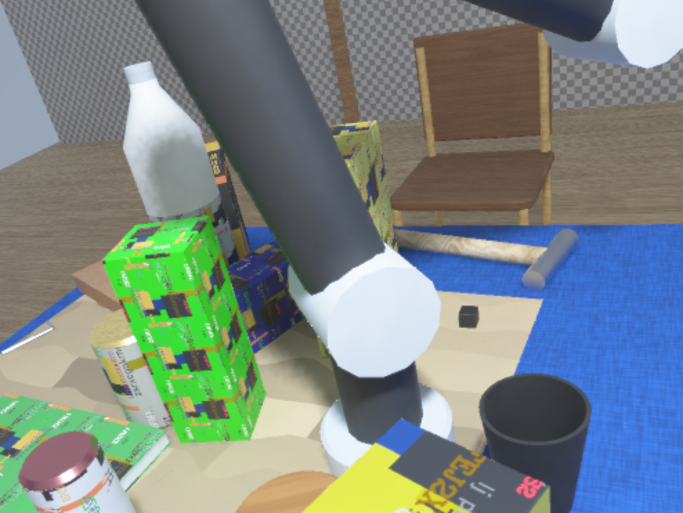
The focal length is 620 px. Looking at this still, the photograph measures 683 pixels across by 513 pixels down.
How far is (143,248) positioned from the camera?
507 millimetres

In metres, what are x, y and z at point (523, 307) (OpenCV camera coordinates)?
(0.201, 0.057, 0.688)

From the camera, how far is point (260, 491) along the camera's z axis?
351 mm

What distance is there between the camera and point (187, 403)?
1.846 feet

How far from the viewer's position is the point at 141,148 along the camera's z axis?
0.673m

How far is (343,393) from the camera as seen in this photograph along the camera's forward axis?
483 millimetres

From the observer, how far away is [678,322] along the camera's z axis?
61.6 centimetres

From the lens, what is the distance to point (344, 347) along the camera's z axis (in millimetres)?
420

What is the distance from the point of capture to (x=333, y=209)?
1.300 feet

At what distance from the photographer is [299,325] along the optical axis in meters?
0.742

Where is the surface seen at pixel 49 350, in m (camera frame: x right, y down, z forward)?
(-0.384, 0.124, 0.803)
